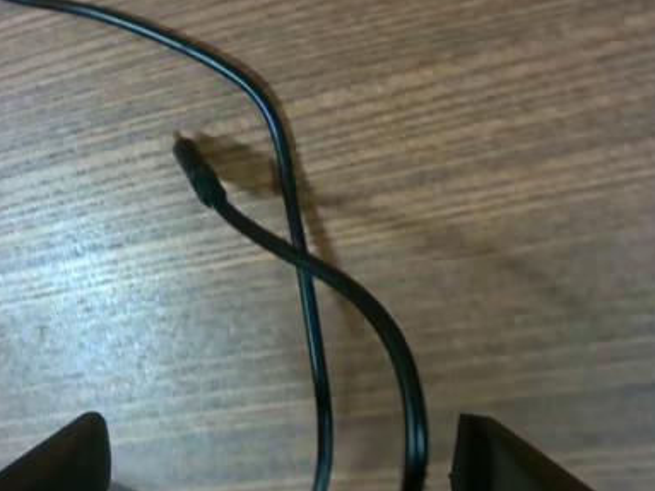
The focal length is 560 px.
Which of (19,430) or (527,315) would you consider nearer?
(527,315)

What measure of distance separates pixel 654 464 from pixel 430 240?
6.9 centimetres

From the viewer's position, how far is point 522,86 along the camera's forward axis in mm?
130

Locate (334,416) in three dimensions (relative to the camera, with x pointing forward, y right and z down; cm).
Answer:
(13.7, 0.1, 4.2)

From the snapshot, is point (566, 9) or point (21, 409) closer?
point (566, 9)

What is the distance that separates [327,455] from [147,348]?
0.054 m

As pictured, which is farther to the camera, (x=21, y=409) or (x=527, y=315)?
(x=21, y=409)

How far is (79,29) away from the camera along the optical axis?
0.478ft

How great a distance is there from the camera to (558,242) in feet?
0.424

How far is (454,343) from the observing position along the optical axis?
0.436ft

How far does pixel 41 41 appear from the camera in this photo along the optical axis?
0.148 meters

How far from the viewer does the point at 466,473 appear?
98mm

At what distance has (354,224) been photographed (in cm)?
13.6

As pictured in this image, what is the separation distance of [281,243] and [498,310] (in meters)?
0.053

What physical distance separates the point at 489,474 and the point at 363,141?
0.079 metres

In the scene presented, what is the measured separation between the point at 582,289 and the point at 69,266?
129 mm

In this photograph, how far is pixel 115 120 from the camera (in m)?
0.145

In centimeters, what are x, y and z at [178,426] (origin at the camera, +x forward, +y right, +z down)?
(14.4, -3.9, 4.8)

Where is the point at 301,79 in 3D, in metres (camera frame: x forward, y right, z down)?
(0.137, -0.007, -0.041)

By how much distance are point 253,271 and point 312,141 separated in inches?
1.40

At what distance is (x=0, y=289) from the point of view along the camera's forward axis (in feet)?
0.495
